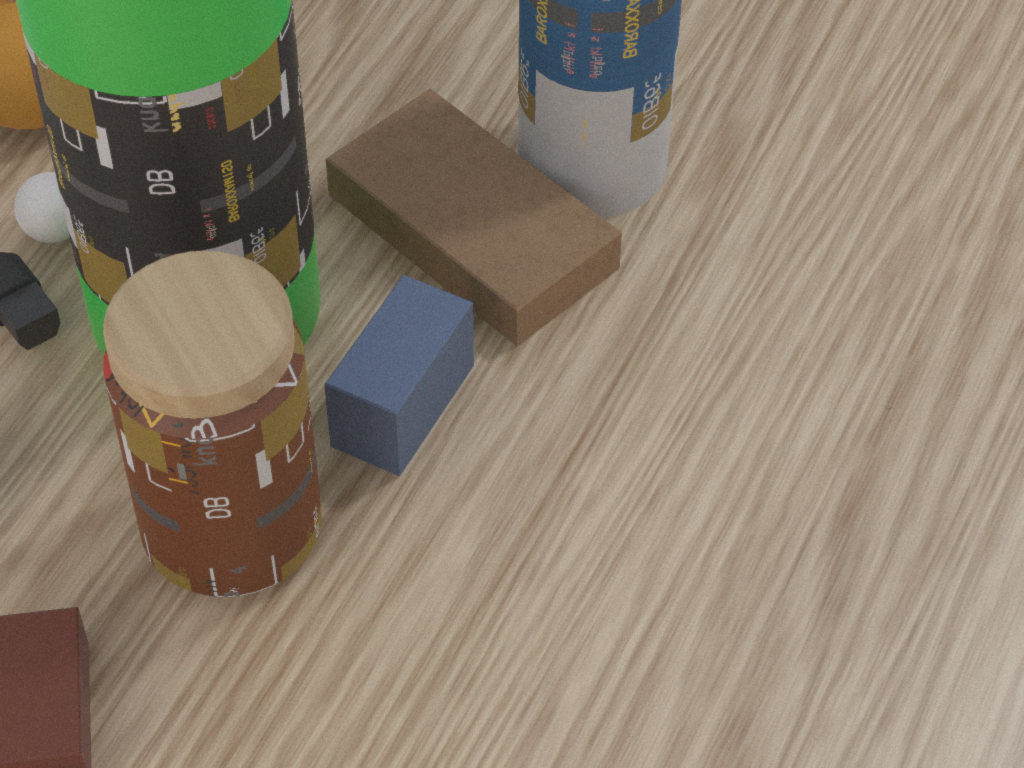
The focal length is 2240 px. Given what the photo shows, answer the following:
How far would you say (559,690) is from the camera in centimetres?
75.1

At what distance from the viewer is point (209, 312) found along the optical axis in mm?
697

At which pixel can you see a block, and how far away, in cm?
[400, 375], 78.3 cm

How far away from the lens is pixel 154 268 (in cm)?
70.8

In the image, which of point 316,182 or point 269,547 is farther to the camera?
point 316,182

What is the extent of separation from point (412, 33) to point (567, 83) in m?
0.138

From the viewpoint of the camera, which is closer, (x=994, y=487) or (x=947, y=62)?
(x=994, y=487)

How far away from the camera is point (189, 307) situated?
699 mm

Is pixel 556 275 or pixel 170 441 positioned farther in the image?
pixel 556 275

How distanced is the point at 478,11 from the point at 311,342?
0.624 ft

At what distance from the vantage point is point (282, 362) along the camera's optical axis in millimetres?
695

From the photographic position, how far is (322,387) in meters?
0.828

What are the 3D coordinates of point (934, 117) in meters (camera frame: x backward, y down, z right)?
(-0.915, -0.109, 0.173)

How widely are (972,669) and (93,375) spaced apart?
33.5cm

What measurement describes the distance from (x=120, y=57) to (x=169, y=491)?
13.9 centimetres

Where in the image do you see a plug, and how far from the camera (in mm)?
(25, 304), 830 mm

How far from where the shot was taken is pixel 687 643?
2.502 ft

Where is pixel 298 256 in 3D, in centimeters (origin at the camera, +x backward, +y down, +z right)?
(-80.3, -4.6, -7.7)

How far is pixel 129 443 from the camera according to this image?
713 mm
